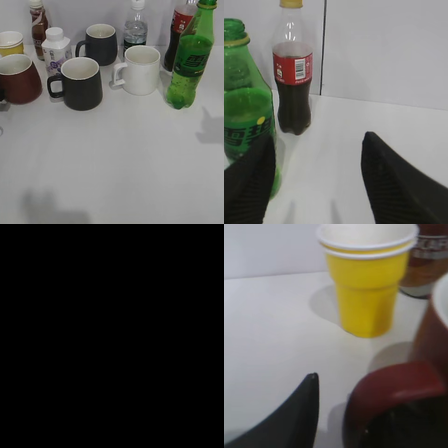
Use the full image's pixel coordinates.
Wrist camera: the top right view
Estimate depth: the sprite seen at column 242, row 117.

0.229 meters.

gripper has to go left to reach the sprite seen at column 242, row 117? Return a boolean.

True

